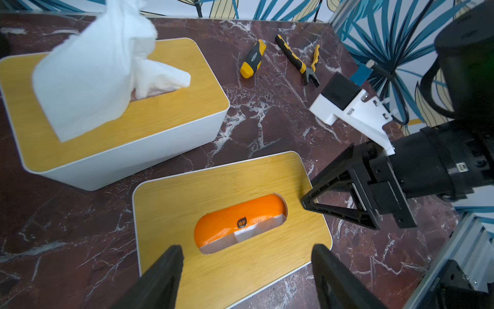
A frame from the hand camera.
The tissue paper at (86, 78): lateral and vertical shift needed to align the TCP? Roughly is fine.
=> left 12 cm / up 8 cm
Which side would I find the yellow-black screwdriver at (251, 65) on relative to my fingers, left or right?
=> right
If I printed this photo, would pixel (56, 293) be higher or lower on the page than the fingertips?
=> lower
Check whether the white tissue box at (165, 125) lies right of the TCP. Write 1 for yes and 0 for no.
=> 0
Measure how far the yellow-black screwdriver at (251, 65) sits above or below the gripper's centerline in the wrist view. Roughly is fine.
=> up 8 cm
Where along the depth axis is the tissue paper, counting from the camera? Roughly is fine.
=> 13 cm
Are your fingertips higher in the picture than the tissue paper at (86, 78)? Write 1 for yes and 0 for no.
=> 0
